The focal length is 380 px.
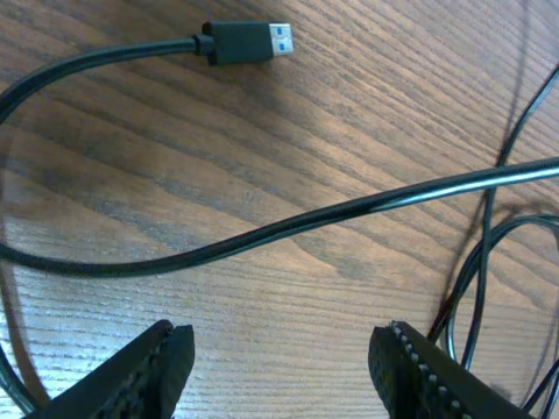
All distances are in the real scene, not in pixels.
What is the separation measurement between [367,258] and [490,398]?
0.132 m

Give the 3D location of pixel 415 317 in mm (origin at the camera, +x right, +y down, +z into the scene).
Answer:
(77, 61, 214)

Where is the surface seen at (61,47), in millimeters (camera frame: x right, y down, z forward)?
(-73, -54, 125)

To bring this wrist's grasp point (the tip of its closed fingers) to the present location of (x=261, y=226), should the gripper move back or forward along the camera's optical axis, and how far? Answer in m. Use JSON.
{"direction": "forward", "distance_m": 0.070}

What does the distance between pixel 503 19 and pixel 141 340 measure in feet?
0.856

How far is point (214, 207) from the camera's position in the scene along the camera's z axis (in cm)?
15.4

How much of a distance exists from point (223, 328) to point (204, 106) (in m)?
0.092

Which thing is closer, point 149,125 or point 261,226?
point 149,125

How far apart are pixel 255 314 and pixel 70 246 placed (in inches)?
3.13

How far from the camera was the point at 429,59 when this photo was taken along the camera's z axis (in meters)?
0.200

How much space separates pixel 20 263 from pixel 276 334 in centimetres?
10.5

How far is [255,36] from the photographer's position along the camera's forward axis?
0.148m

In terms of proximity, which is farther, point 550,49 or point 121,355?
point 550,49

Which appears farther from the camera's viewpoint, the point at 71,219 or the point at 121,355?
the point at 71,219

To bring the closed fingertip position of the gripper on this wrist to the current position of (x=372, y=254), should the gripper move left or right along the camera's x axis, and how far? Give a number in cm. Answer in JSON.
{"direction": "right", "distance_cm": 4.8}

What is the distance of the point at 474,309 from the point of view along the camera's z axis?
236mm

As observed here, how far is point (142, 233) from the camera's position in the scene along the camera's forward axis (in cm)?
14.3

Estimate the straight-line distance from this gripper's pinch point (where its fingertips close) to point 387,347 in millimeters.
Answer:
27

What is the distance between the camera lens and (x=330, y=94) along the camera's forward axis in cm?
17.4

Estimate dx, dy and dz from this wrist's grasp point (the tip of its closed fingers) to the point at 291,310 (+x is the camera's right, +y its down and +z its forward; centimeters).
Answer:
(0.6, 1.3, 8.1)

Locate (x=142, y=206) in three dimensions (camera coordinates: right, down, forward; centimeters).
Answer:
(-5.1, -0.1, 14.2)

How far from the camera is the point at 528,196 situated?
0.253 meters

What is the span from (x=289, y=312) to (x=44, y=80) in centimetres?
13.2

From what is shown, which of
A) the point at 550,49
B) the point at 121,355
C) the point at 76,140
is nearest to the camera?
the point at 121,355

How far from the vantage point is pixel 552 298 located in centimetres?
28.0

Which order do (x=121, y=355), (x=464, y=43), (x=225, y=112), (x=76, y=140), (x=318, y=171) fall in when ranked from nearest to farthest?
(x=121, y=355), (x=76, y=140), (x=225, y=112), (x=318, y=171), (x=464, y=43)

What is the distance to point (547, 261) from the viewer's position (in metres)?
0.272
